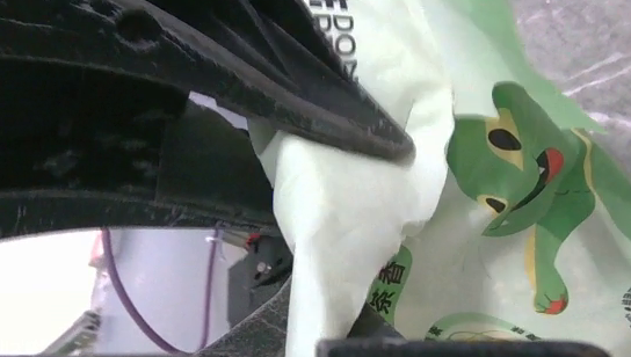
Operator: I'd like the distance from the camera to the spot at [593, 174].
[a] 38 cm
[b] 19 cm
Robot: b
Operator: I'd like the distance from the camera to the spot at [154, 101].
[a] 17 cm
[b] 31 cm
Robot: a
Operator: I'd like the distance from the camera to the spot at [195, 334].
[a] 57 cm
[b] 86 cm
[c] 38 cm
Robot: a
Operator: I'd like the distance from the camera to the spot at [495, 296].
[a] 17 cm
[b] 11 cm
[c] 35 cm
[d] 24 cm
Robot: a
Operator: I'd like the distance from the camera to the spot at [347, 8].
[a] 10 cm
[b] 15 cm
Robot: b
Operator: I'd like the distance from the camera to the spot at [57, 140].
[a] 15 cm
[b] 32 cm
Robot: a
Operator: what depth is the spot at [415, 328] at
[a] 16 cm
[b] 7 cm
[c] 33 cm
[d] 3 cm
Robot: a
